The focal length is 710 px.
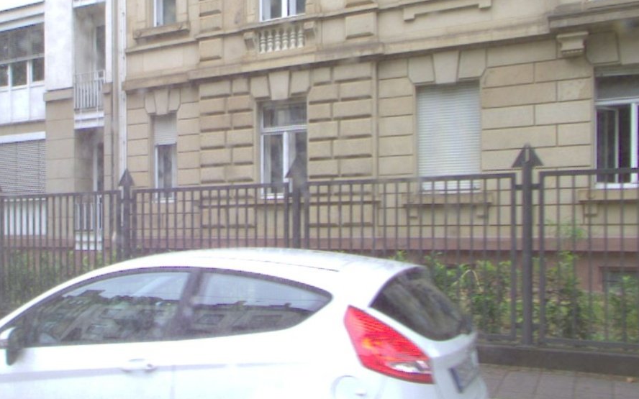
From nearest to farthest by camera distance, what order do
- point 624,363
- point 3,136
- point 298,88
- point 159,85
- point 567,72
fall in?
point 624,363 → point 567,72 → point 298,88 → point 159,85 → point 3,136

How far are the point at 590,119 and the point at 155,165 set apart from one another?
8997mm

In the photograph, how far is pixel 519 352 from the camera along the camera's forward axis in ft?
25.4

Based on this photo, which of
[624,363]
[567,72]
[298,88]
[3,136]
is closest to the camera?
[624,363]

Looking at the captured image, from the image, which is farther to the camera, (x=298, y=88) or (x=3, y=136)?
(x=3, y=136)

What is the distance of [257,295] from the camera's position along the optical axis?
4.51 m

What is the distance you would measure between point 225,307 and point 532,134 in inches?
416

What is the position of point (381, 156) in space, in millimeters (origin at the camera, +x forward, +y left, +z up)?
(14512, -1132, 805)

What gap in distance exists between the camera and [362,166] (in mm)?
14421

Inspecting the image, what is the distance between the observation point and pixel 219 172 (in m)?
15.5

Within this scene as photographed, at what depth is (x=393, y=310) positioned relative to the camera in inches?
142

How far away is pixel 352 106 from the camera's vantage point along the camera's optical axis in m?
14.6

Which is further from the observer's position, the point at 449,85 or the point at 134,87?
the point at 134,87

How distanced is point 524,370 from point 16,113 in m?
15.1

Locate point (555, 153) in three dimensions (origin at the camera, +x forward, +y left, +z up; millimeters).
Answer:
(13508, -3984, 752)

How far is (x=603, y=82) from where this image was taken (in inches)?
539

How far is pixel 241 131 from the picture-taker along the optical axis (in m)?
15.4

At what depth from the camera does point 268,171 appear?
15778 millimetres

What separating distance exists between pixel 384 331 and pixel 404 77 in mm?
11482

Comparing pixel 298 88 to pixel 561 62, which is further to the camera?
pixel 298 88

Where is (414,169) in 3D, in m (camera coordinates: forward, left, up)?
(14.32, -1.73, 0.54)

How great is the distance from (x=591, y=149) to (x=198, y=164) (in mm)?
7699

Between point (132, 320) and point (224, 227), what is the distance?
10.5m
